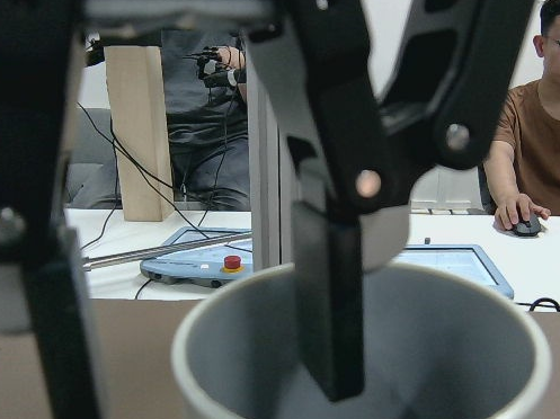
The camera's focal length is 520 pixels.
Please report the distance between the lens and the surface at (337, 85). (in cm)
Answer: 9.5 cm from the camera.
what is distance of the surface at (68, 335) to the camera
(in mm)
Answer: Its depth is about 103 mm.
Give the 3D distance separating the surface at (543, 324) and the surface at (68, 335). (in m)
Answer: approx 0.568 m
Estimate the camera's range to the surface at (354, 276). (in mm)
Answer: 105 mm from the camera.
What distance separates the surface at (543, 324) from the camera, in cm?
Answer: Estimated at 55.3 cm.
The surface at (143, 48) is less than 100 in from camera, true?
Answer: yes
